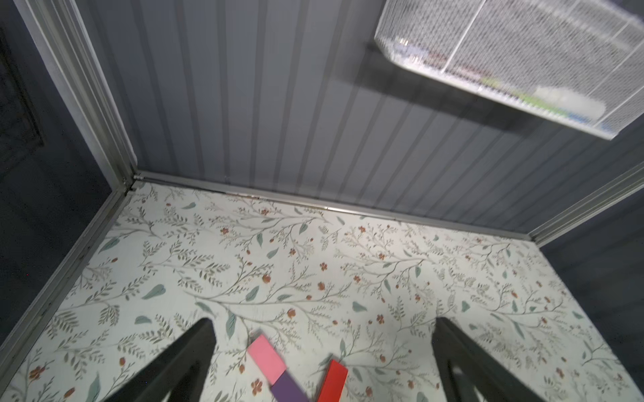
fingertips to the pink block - 30.0 cm
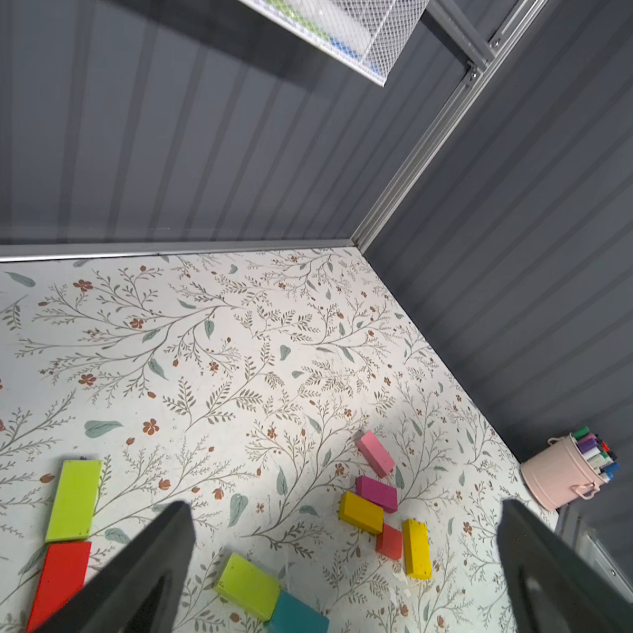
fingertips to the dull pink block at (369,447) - 44.5 cm
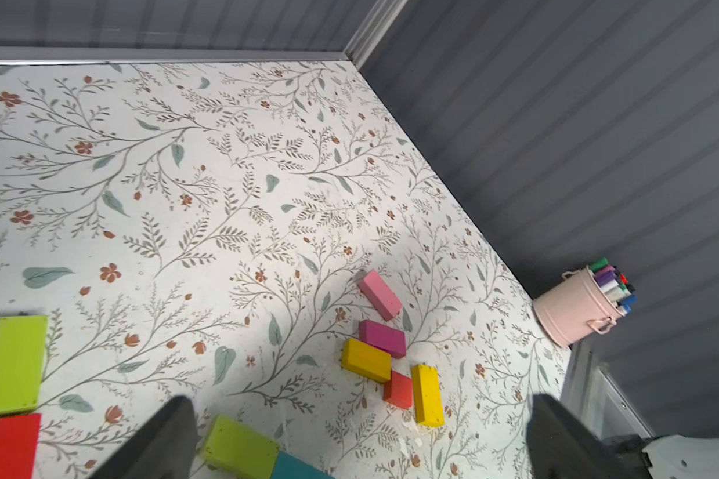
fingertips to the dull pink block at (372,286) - 41.4 cm
